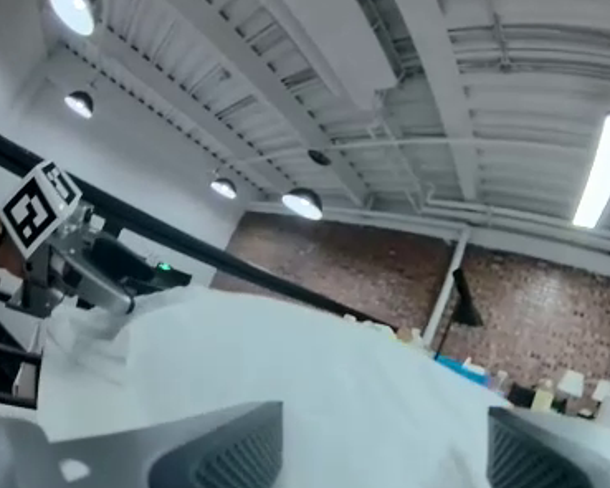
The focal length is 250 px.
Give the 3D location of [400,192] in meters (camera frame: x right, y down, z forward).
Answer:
(1.443, -0.837, 3.693)

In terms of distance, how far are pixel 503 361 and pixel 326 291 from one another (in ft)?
8.97

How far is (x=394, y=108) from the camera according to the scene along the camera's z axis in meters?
2.36

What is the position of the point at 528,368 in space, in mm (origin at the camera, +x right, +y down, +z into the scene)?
(2270, 1252, 1680)

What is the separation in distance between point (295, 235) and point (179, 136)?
3361 mm

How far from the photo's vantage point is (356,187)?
395.8cm

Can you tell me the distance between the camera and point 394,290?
3.17 meters

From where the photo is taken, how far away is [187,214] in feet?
18.81

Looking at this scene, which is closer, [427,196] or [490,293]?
[490,293]

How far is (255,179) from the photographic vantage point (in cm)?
604.1

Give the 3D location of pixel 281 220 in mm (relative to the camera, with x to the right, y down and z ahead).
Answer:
(-502, -500, 5599)

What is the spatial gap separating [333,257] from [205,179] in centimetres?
364.8

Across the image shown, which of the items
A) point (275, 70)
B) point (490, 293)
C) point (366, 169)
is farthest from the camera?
point (366, 169)

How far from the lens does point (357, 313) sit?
5.668 feet

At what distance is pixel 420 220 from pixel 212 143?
451.7 centimetres

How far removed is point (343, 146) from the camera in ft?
9.56

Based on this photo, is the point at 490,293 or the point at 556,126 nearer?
the point at 556,126

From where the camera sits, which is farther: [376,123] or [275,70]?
[275,70]

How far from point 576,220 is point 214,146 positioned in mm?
6157

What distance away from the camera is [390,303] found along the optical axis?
3115 millimetres

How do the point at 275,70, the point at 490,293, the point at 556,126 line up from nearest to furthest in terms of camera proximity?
the point at 556,126
the point at 490,293
the point at 275,70

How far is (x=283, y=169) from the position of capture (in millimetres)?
5062

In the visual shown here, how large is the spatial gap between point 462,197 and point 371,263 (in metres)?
1.61
